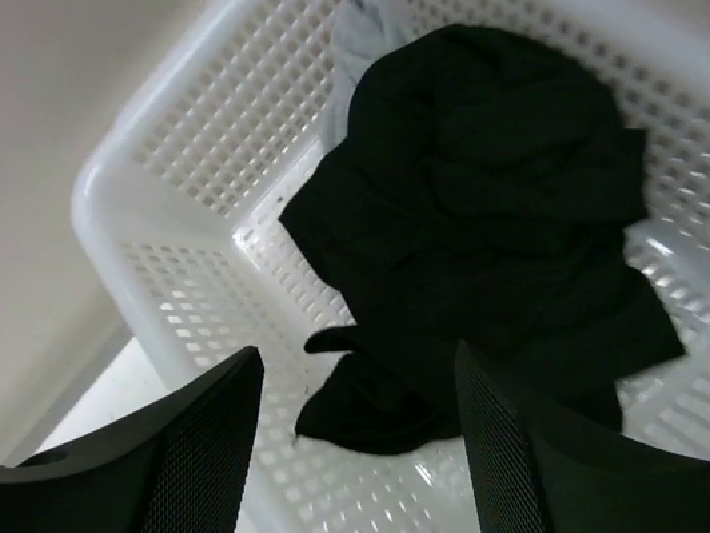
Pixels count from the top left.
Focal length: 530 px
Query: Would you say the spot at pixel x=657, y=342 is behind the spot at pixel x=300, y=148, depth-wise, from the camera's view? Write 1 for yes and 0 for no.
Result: 0
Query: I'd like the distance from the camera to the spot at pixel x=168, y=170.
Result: Approximately 0.34 m.
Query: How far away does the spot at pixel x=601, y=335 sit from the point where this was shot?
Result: Maybe 0.24 m.
